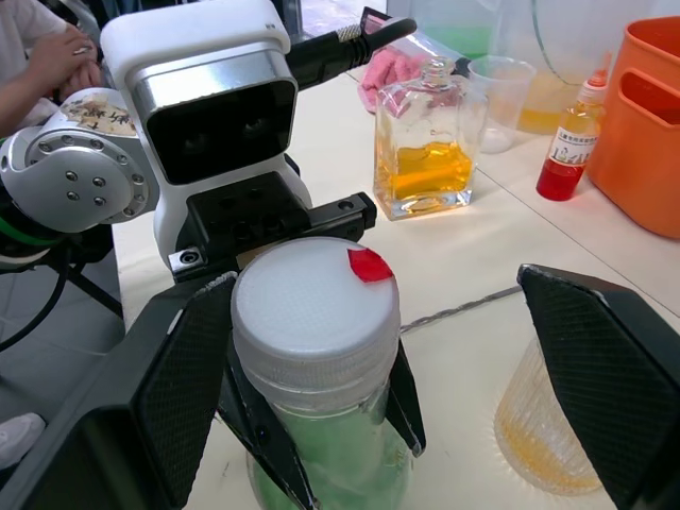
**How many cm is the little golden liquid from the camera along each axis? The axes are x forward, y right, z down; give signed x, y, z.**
(40.2, 7.8, -7.0)

